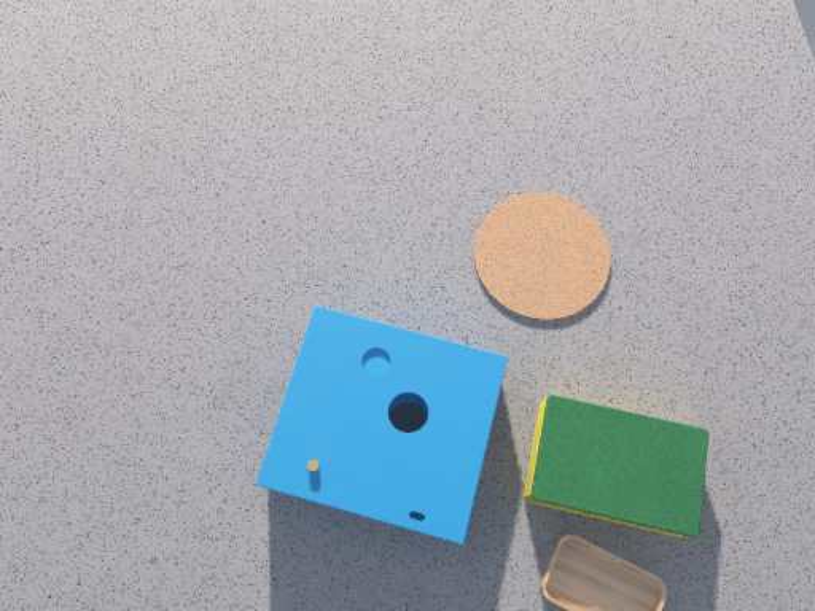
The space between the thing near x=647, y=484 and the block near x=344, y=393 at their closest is 0.033 metres.
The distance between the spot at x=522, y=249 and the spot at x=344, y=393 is 0.181 metres.
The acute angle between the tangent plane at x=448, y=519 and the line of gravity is 90 degrees.
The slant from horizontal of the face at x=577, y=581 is 0 degrees.
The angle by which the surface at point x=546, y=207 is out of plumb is 90 degrees.
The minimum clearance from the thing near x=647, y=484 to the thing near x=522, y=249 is 0.062 metres.
